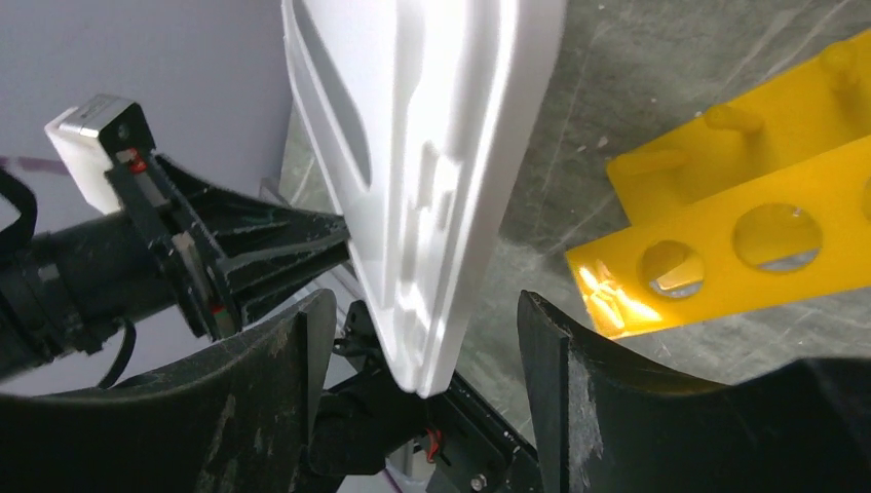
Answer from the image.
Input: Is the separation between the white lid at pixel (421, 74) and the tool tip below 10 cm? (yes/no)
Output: Yes.
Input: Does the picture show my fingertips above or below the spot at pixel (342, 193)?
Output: Below.
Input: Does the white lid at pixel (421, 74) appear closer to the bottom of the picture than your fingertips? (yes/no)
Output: No.
